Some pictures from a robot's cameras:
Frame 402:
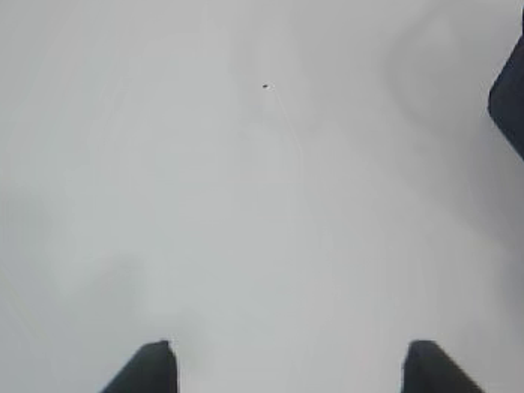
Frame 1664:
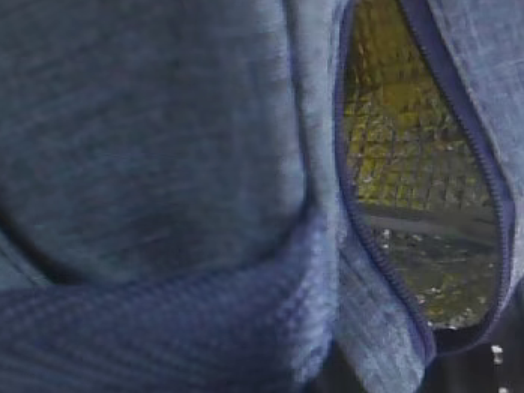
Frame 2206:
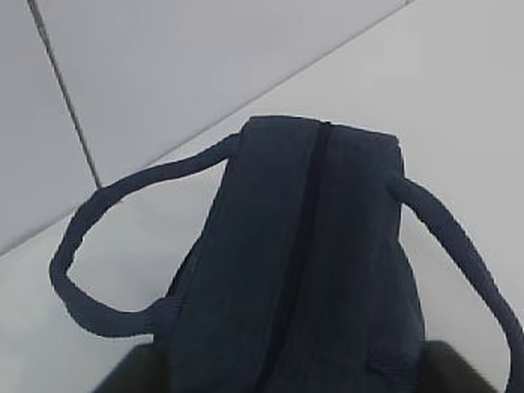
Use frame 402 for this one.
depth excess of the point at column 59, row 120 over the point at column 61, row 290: 8.4 cm.
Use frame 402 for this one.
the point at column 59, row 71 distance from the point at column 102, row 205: 13.1 cm.
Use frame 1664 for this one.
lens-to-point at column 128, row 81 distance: 9.0 cm.
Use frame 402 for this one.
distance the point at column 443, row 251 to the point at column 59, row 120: 27.1 cm.
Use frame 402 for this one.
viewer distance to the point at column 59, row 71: 54.1 cm.
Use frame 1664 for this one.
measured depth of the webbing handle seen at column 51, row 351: 9.1 cm.
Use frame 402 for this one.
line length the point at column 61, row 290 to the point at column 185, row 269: 7.2 cm.
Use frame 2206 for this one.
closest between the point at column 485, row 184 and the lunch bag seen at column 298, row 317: The lunch bag seen at column 298, row 317.
